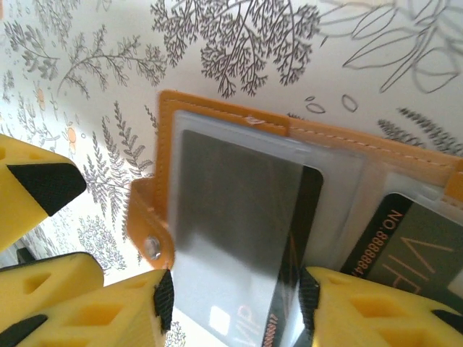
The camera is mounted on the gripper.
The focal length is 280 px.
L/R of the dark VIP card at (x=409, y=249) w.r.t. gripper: right
